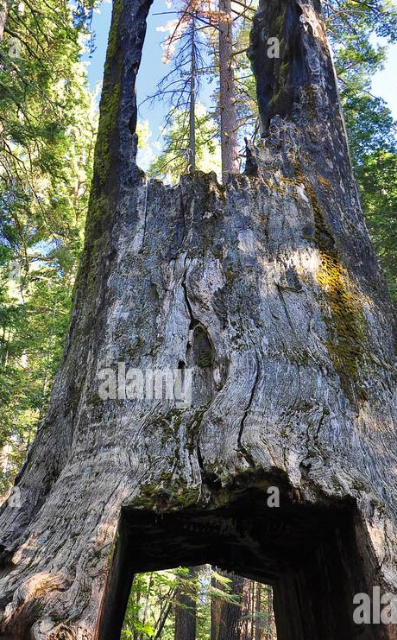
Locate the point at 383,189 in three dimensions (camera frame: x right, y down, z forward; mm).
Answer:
(4522, -3116, 17843)

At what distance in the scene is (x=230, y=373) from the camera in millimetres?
6518

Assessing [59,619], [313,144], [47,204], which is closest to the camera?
[59,619]

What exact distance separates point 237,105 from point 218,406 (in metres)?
17.4

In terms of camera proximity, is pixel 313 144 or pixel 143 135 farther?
pixel 143 135

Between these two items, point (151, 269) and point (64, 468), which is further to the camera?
point (151, 269)

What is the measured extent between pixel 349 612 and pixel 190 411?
7.45ft

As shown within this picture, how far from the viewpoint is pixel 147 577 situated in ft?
67.1

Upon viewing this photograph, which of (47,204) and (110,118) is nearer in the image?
(110,118)

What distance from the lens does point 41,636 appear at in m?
4.17

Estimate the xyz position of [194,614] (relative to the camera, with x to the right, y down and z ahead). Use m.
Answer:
(-0.08, 8.92, 19.62)

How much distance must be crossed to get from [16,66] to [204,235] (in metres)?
11.0

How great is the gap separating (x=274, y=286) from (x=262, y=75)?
5.04 metres

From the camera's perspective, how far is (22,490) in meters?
6.35

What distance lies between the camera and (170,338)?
684 centimetres

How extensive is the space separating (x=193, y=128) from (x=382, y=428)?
55.8ft

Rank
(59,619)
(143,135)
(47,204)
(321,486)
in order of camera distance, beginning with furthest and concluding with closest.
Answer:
(143,135) → (47,204) → (321,486) → (59,619)

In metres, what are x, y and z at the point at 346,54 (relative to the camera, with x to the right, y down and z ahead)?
(3.84, -6.86, 19.59)

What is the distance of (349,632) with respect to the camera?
18.9ft

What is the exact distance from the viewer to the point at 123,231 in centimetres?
824

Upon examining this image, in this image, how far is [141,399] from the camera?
21.0 feet

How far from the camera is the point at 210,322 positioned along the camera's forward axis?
6960 mm

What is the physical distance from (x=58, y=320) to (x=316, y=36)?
7.37 meters
